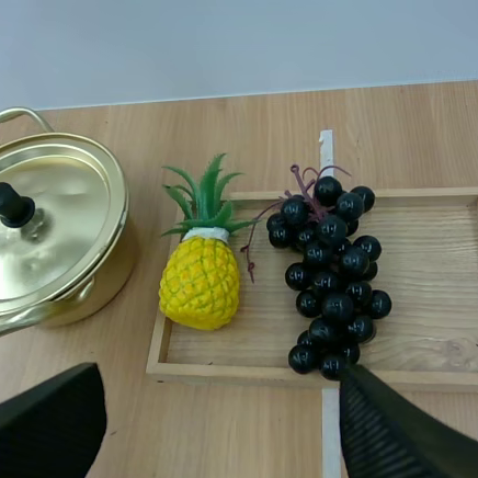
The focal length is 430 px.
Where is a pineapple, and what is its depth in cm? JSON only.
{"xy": [198, 287], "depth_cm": 28.7}
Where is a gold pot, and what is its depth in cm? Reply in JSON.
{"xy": [41, 252], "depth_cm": 30.9}
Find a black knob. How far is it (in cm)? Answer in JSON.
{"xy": [16, 208], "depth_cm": 31.0}
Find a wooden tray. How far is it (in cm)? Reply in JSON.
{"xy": [450, 337], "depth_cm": 30.7}
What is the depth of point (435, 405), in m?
0.295
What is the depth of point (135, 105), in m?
0.475
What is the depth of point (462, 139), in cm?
39.5
